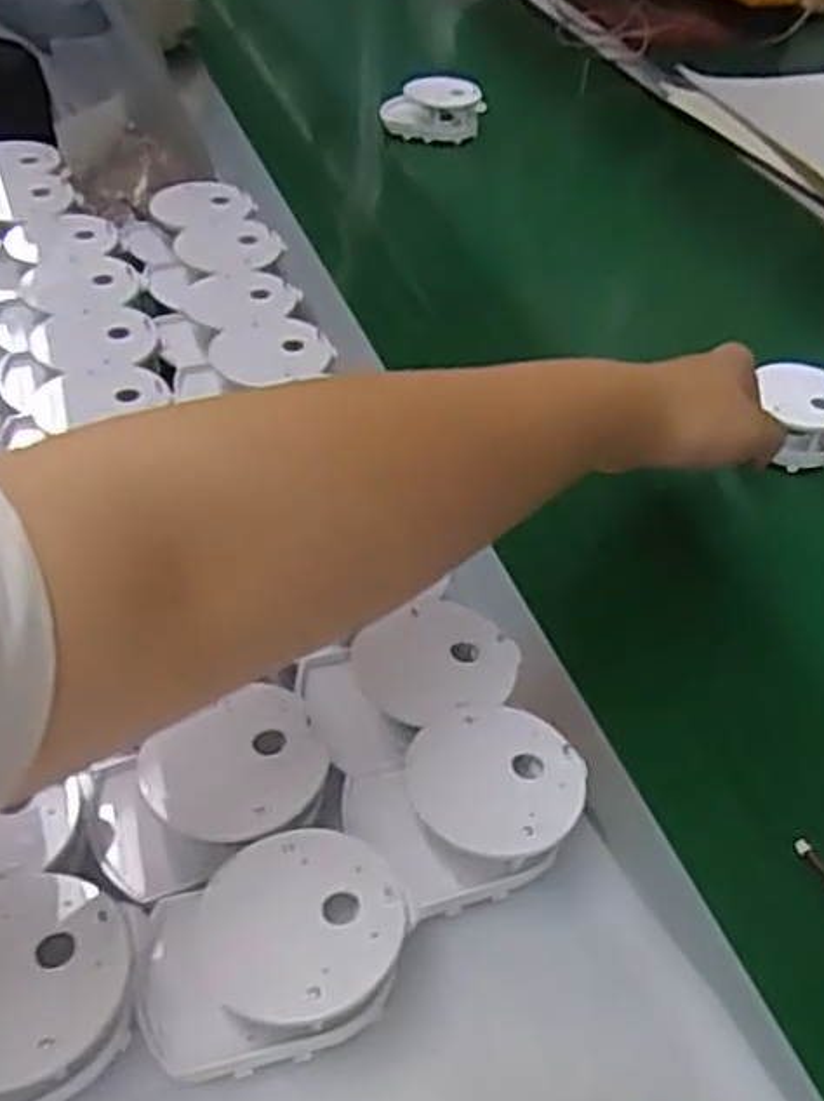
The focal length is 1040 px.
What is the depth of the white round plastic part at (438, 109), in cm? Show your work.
Endpoints: (379, 109), (486, 109)
Physical size: about 9.1 cm
Apparent size = 486 - 379 = 107 px
Depth = focal length * physical size / apparent size = 1040 * 9.1 / 107 = 88.4 cm
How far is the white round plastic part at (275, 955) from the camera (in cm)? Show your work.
Endpoints: (144, 955), (400, 955)
Physical size: about 8.2 cm
Apparent size = 400 - 144 = 256 px
Depth = focal length * physical size / apparent size = 1040 * 8.2 / 256 = 33.3 cm
